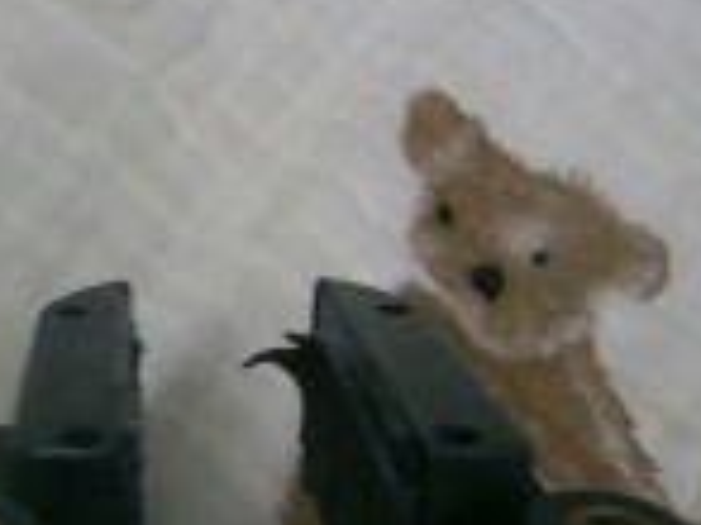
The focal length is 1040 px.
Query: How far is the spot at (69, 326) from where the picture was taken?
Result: roughly 9.3 centimetres
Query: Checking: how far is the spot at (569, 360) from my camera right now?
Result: roughly 13.7 centimetres
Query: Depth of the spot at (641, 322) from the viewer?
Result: roughly 14.3 centimetres
